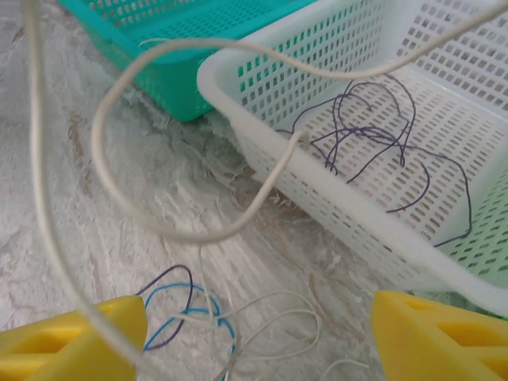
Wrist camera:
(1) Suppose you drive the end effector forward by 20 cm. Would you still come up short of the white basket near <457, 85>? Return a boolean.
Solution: true
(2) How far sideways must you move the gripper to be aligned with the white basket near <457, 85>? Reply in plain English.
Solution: The lateral shift required before the jaws line up with the white basket near <457, 85> is 255 mm right.
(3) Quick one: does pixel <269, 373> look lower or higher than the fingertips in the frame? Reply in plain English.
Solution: In the frame, pixel <269, 373> appears lower than the fingertips.
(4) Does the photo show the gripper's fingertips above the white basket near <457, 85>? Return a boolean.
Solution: False.
